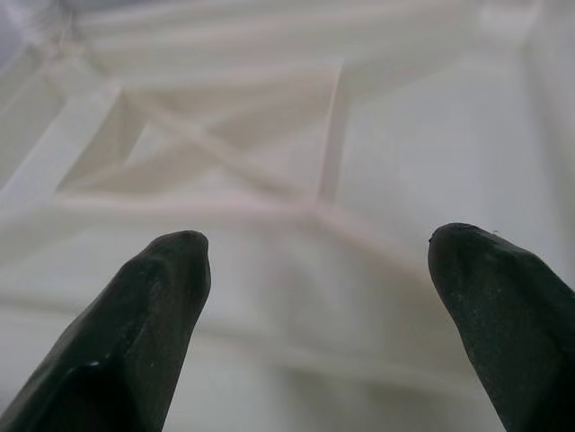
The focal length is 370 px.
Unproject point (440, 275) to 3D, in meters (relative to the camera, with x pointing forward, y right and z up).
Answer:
(0.095, 0.039, -0.015)

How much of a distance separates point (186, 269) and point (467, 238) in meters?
0.07

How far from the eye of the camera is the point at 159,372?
6.6 centimetres

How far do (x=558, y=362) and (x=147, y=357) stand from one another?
0.217 feet

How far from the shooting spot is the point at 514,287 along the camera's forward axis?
67 millimetres

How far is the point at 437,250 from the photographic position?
0.10 metres

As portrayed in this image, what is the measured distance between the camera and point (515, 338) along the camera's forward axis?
66 mm

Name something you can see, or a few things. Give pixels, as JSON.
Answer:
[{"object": "ribbed underside", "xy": [269, 180]}]

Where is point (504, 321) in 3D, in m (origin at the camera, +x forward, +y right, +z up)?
(0.070, 0.041, -0.020)

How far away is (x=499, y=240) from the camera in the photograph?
0.08 metres

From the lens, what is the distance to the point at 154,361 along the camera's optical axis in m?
0.06

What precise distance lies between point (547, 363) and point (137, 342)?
0.217 feet

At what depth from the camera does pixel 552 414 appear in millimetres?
58

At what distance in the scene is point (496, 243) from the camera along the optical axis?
0.08 m
